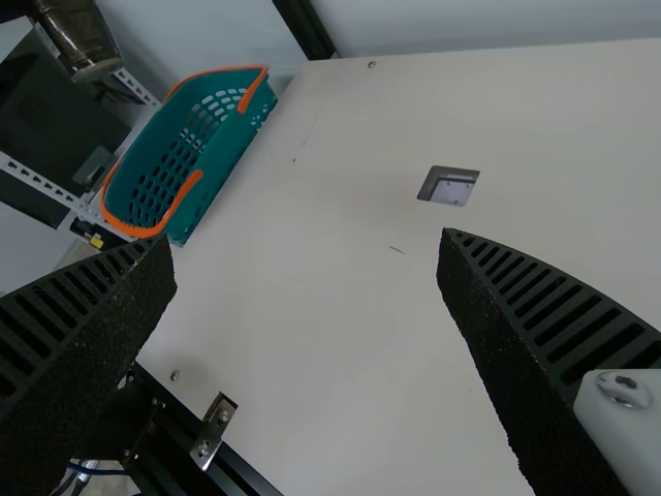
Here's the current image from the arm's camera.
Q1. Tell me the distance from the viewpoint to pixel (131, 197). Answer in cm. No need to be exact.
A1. Around 81cm

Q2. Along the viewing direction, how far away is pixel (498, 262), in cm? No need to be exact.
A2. Around 9cm

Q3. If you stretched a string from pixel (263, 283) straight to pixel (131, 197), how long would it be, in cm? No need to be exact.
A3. Around 43cm

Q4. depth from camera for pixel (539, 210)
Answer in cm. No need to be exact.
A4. Around 41cm

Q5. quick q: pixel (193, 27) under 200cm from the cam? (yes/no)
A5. Yes

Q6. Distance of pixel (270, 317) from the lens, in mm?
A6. Around 512mm

